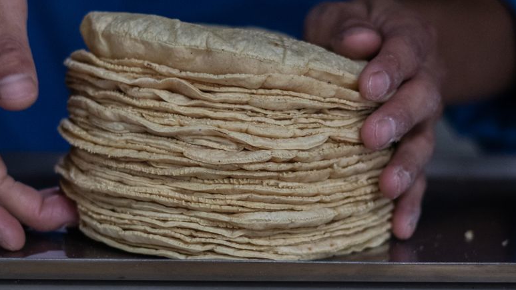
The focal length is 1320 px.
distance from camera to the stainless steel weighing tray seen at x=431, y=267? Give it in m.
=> 0.58 m
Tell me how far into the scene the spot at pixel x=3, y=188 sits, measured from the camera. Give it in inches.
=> 24 in
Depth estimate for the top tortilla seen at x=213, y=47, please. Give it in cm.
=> 58 cm
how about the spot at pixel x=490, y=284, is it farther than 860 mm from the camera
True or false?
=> False
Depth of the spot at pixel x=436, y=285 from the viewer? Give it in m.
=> 0.59 m
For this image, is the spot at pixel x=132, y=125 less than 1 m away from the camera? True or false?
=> True
